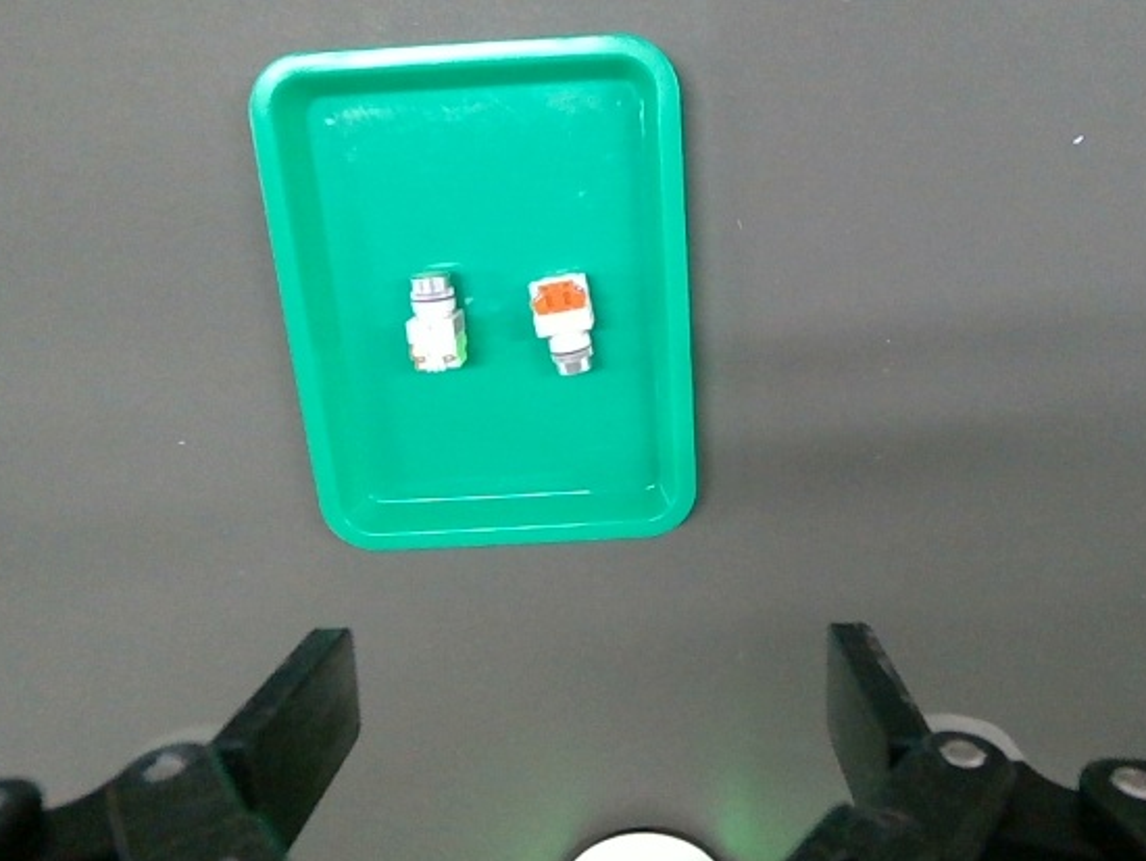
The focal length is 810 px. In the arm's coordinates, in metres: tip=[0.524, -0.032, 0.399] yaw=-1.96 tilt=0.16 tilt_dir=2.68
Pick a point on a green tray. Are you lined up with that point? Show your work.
Green tray: at (503, 165)
Going straight down, the gripper lands at: (637, 321)
Gap right in the image ≈ -0.085 m
Gap up in the image ≈ 0.105 m
Image right, in the arm's axes = (cos(yaw), sin(yaw)) = (cos(-1.96), sin(-1.96)) = (-0.379, -0.925)
Image up, in the arm's axes = (-sin(yaw), cos(yaw)) = (0.925, -0.379)
Move = gap right × image right + gap up × image up = -0.085 × (-0.379, -0.925) + 0.105 × (0.925, -0.379) = (0.129, 0.039) m
Target = tip + move = (0.524, -0.032) + (0.129, 0.039) = (0.653, 0.007) m
Length of the move = √(0.129² + 0.039²) = 0.135 m
Lined up (within 0.02 m)? 0.135 ≥ 0.02, so no
